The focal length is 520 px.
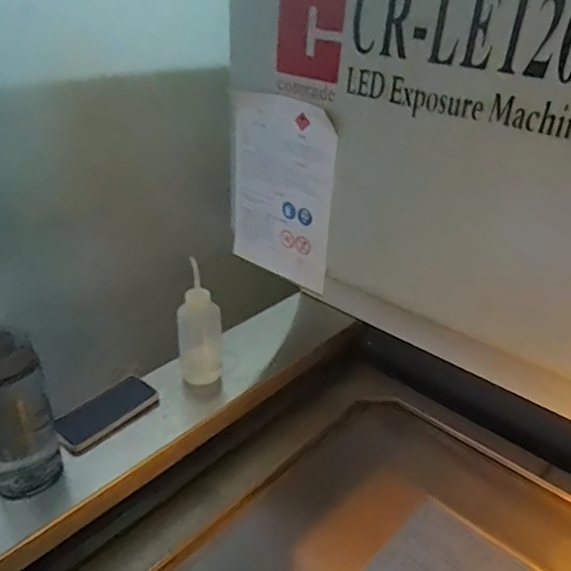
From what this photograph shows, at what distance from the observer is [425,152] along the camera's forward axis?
2.098 ft

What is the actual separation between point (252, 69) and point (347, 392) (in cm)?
60.7

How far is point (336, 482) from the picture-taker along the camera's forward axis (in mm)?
980

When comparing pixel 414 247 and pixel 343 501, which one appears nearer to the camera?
pixel 414 247

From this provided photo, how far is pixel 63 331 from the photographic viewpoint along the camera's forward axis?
53.82 inches

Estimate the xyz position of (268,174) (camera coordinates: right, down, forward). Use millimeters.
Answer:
(-27, -176, 827)

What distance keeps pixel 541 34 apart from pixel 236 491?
0.769m

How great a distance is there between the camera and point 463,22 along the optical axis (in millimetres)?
559

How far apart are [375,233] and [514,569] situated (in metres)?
0.505

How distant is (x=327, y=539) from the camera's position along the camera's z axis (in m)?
0.943

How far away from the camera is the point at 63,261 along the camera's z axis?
1.286 metres

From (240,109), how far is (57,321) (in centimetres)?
82.7

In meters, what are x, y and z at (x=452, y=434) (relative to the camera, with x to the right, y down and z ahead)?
(0.316, 0.283, 0.991)

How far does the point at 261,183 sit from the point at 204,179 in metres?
0.600

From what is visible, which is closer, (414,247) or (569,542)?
(414,247)

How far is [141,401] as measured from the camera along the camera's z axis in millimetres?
825

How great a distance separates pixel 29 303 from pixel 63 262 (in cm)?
12.6

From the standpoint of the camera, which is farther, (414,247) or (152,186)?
(152,186)

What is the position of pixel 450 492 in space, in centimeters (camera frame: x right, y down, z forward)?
(30.4, 38.2, 96.1)

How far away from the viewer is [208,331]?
2.891 ft

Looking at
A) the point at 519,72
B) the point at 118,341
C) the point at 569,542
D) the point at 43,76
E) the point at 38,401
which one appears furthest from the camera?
the point at 118,341

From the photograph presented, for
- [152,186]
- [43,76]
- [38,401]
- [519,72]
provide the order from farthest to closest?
1. [152,186]
2. [43,76]
3. [38,401]
4. [519,72]

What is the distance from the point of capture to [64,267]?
130.0 centimetres
